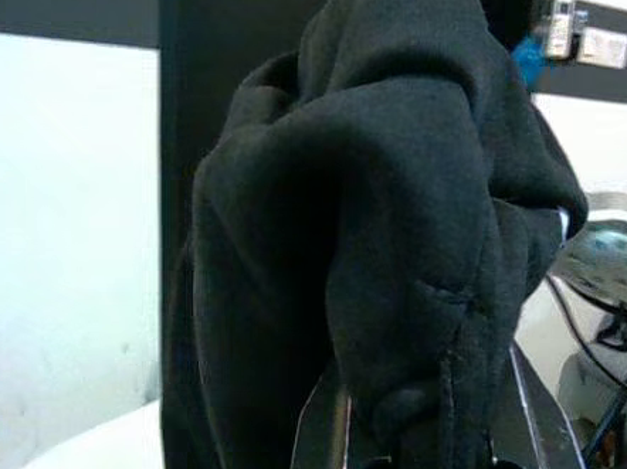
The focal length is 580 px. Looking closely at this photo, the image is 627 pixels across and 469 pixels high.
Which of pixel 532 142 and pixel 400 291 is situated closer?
pixel 400 291

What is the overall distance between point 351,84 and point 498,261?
0.033m

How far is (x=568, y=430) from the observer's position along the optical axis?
2.58 inches

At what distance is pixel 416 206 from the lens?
6.4 centimetres

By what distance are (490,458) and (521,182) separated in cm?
5.0

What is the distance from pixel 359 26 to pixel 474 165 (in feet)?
0.116

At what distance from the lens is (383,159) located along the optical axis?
66mm

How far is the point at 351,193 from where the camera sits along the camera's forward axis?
7.0cm

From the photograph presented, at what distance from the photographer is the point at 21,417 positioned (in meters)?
1.045

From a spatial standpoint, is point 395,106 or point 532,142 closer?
point 395,106

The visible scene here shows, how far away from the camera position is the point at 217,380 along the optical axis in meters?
0.102

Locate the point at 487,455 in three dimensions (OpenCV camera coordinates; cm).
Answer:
(2.0, 2.5, 6.3)

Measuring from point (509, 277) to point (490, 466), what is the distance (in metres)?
0.023

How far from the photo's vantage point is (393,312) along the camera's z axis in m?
0.065

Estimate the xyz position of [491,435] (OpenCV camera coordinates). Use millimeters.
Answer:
(21, 23, 65)

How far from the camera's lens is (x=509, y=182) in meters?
0.095

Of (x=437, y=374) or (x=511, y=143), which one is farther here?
(x=511, y=143)

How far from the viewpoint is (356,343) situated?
6.8cm

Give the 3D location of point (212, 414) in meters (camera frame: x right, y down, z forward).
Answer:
(-0.018, 0.033, 0.107)
